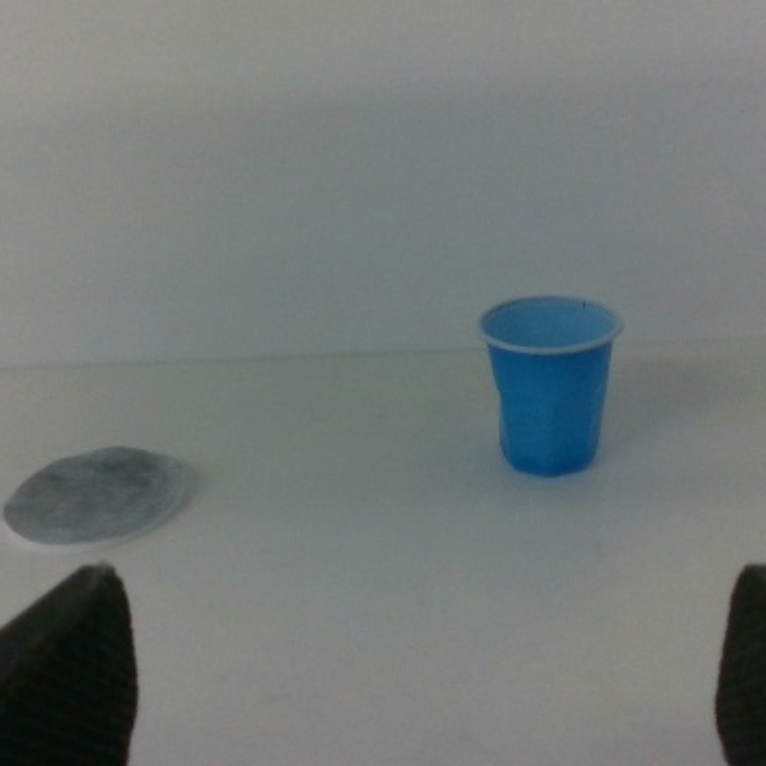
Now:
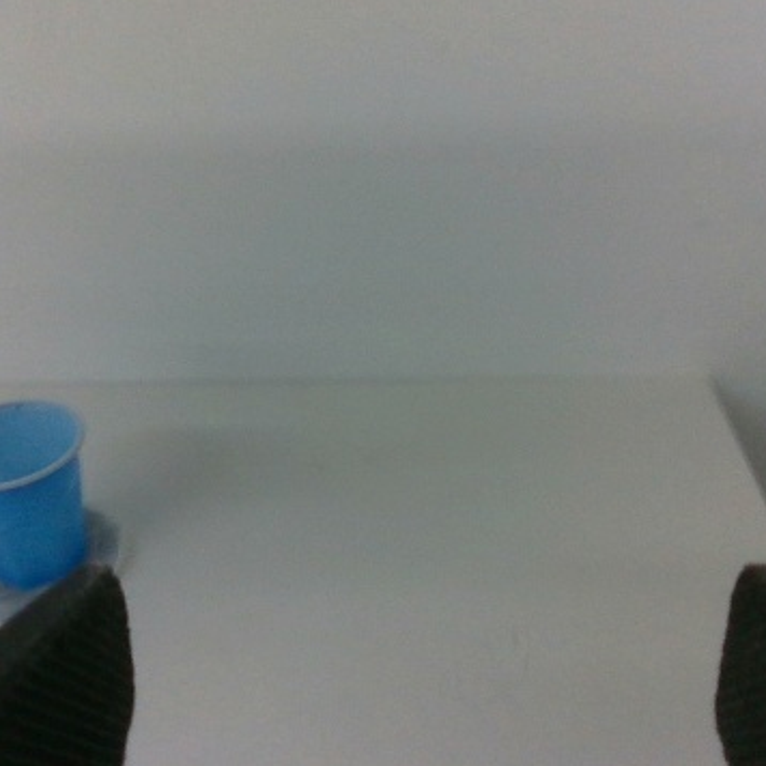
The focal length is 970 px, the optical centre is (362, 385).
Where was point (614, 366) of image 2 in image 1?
[693, 327]
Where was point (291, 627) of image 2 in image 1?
[356, 545]
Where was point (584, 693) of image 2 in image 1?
[676, 595]
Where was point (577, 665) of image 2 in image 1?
[668, 572]
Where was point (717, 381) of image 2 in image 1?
out of view
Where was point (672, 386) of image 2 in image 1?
[757, 344]
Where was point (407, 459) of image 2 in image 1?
[477, 409]
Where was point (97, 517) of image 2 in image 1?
[159, 461]
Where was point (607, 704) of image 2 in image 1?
[704, 604]
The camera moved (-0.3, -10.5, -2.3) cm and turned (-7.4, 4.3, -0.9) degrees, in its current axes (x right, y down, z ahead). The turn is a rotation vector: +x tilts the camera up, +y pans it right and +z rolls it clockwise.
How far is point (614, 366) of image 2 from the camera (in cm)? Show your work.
In image 1: (693, 327)
Lens distortion: small
Without the rotation = (693, 327) rotated by (7.4, -4.3, 0.9) degrees = (620, 207)
Parallax in y = 207 - 366 = -159 px
Pixels from centre = 207 - 385 = -178 px
Depth = (focal length × move down - pixels from centre × move ahead) / parallax = (970 × (-10.5) - (-178) × (-2.3)) / (-159) = (-10185 - 409.4) / (-159) = -10594.4 / (-159) = 66.6 cm
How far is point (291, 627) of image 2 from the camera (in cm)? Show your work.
In image 1: (356, 545)
Lens distortion: small
Without the rotation = (356, 545) rotated by (7.4, -4.3, 0.9) degrees = (282, 418)
Parallax in y = 418 - 627 = -209 px
Pixels from centre = 418 - 385 = 33 px
Depth = (focal length × move down - pixels from centre × move ahead) / parallax = (970 × (-10.5) - 33 × (-2.3)) / (-209) = (-10185 - (-75.9)) / (-209) = -10109.1 / (-209) = 48.4 cm
